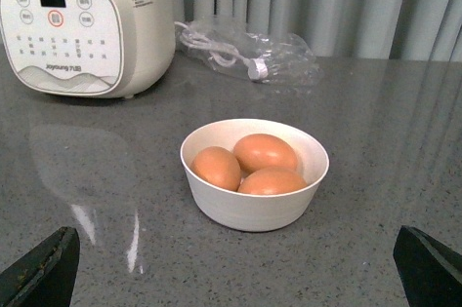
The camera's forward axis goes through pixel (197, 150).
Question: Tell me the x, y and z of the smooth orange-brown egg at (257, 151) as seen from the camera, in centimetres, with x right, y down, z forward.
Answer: (5.1, 0.0, 33.4)

